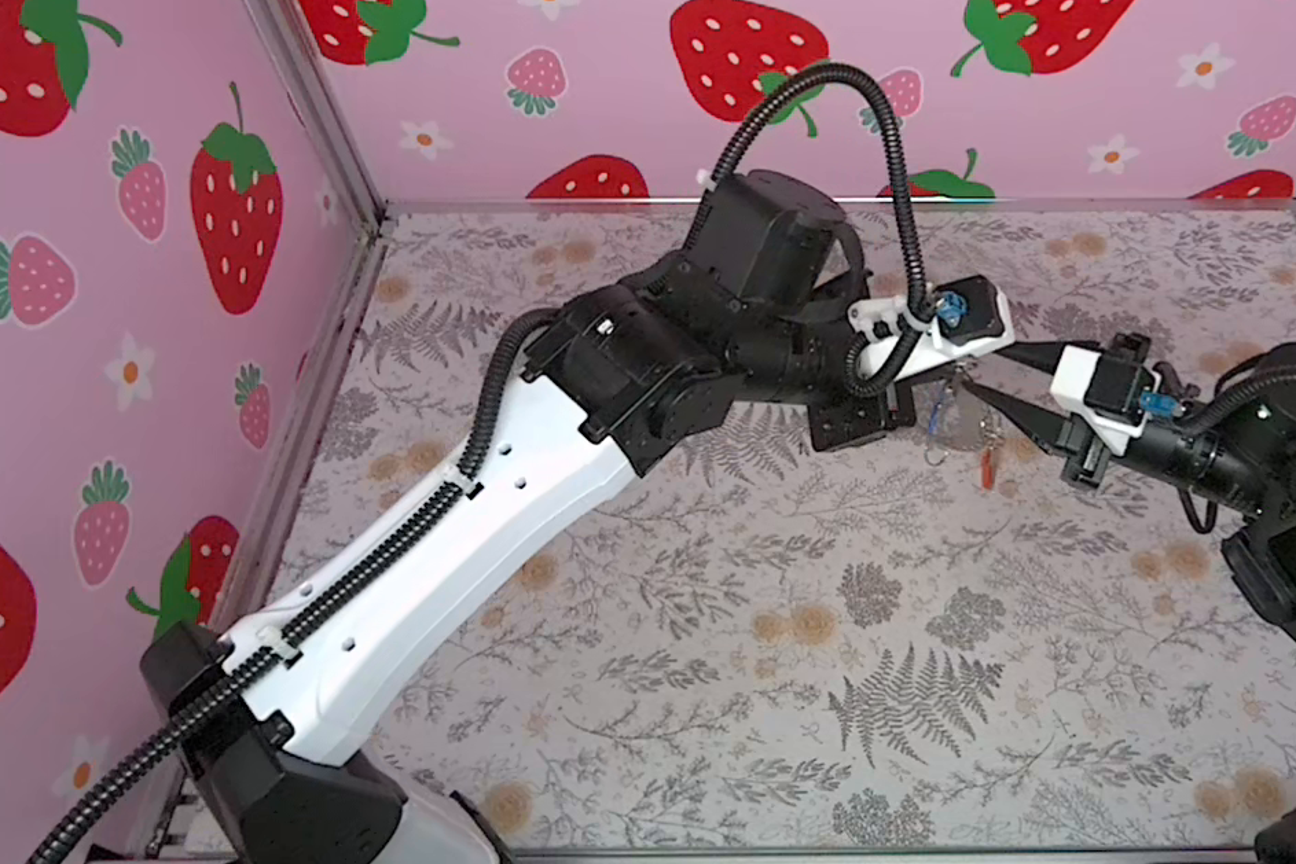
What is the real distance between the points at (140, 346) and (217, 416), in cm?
17.0
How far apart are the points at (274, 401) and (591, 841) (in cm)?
57.7
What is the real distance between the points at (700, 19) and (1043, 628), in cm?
71.0
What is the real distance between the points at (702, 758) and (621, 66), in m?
0.720
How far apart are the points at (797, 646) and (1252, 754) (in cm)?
39.1
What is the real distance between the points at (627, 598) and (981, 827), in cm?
36.0
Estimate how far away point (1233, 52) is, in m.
1.117
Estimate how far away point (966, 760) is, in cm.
83.9
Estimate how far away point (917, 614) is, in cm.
91.6
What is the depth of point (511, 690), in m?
0.876
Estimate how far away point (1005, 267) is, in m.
1.184
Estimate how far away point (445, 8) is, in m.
1.071
